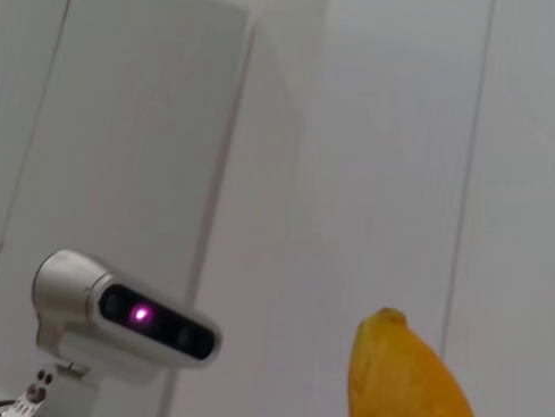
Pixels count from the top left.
The scene depth at point (422, 194) is 722 mm.
The image puts point (271, 190) at a depth of 1129 mm.
Point (403, 310) has a depth from the camera of 705 mm.
From where the picture was taken, point (434, 341) is about 652 mm away.
From the viewpoint of this photo, point (177, 261) is 1395 mm away.
Point (123, 96) appears at a camera distance of 1404 mm.
